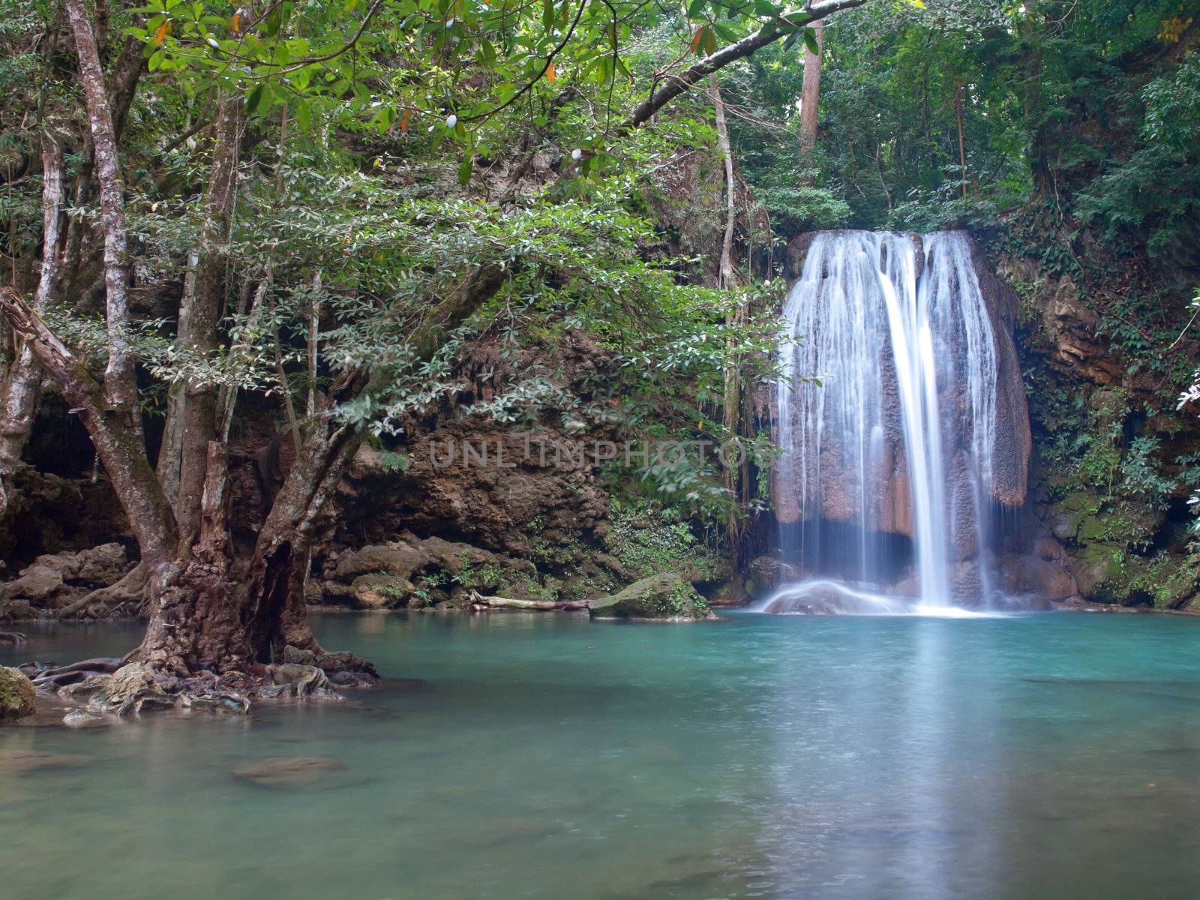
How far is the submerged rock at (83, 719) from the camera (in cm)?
678.5
